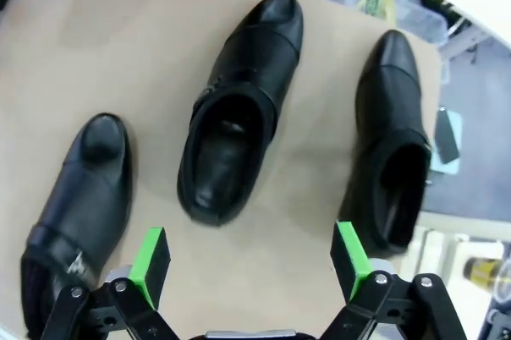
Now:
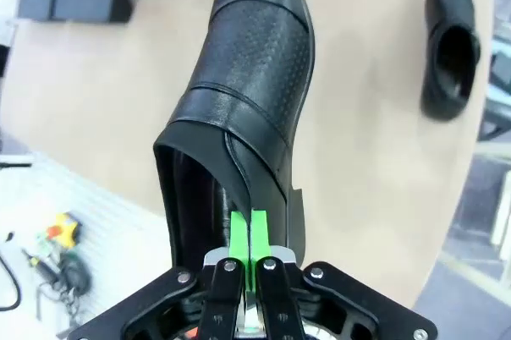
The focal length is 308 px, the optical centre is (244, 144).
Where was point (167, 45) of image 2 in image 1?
[15, 117]
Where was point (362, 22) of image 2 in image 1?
hidden
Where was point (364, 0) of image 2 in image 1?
hidden
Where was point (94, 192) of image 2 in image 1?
out of view
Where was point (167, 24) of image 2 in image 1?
[16, 88]
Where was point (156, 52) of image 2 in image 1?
[3, 125]
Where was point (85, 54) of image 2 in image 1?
out of view
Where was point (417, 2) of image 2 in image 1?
[347, 85]
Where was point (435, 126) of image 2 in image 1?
hidden
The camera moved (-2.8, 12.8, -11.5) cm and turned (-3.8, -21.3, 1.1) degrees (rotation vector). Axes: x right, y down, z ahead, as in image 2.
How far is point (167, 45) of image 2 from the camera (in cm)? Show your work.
In image 1: (15, 117)
Lens distortion: too large to triangulate
Estimated depth: about 54.9 cm
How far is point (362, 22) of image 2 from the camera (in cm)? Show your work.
In image 1: hidden, so can't triangulate
Estimated depth: about 43.5 cm
